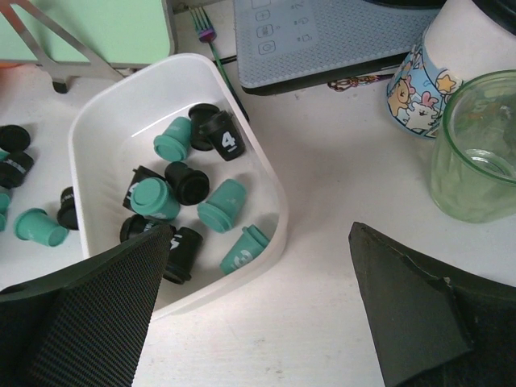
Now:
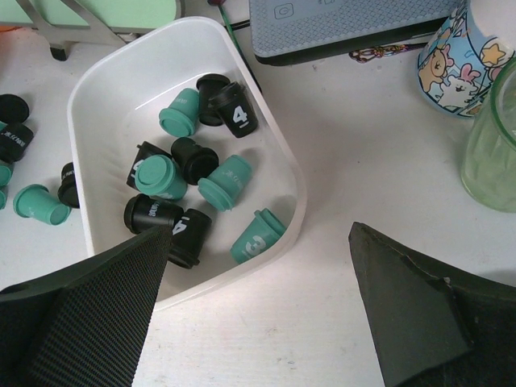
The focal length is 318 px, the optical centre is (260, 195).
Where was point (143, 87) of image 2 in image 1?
[139, 116]
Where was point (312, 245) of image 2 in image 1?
[297, 259]
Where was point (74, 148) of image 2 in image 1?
[74, 172]
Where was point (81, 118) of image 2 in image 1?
[80, 145]
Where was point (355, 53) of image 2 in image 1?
[333, 83]
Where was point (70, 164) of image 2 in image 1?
[69, 188]
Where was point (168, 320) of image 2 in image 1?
[161, 335]
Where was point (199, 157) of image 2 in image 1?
[191, 179]
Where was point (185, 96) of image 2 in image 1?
[178, 124]
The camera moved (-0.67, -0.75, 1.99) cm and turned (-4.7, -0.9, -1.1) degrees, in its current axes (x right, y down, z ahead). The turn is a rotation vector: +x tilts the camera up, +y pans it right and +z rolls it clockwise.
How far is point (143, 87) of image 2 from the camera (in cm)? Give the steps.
Match in image 1: (139, 116)
Lens distortion: small
Corrected for the turn = (139, 116) rotated by (4.7, 0.9, 1.1) degrees = (144, 86)
Shift in x = 144 - 143 = 1 px, too small to triangulate
Depth by eye ≈ 33.6 cm
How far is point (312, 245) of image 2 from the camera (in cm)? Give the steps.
Match in image 1: (297, 259)
Lens distortion: small
Corrected for the turn = (297, 259) rotated by (4.7, 0.9, 1.1) degrees = (301, 233)
Shift in y = 233 - 245 = -12 px
Pixels from centre = 233 - 195 = 38 px
Depth = (focal length × move down - pixels from centre × move ahead) / shift = (318 × (-0.75) - 38 × 1.99) / (-12) = (-238.5 - 75.62) / (-12) = -314.12 / (-12) = 26.2 cm
